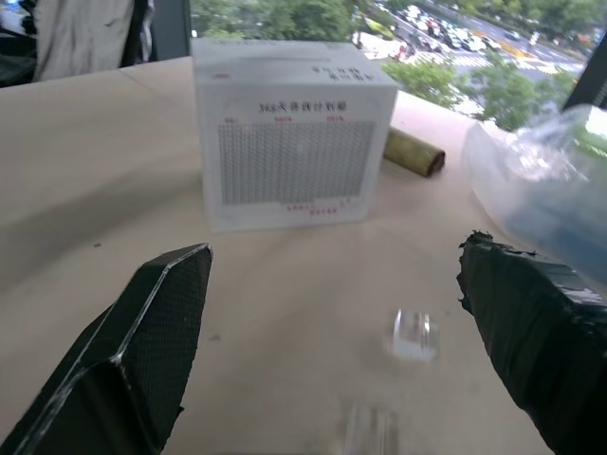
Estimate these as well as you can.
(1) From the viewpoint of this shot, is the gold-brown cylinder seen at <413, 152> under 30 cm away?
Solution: no
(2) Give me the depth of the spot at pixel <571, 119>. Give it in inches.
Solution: 15.9 in
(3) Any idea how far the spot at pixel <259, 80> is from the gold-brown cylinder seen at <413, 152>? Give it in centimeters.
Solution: 25.4 cm
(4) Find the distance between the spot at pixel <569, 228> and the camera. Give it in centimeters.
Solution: 37.4 cm
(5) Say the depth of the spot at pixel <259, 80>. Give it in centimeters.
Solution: 28.6 cm
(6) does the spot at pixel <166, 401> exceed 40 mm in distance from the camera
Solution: yes
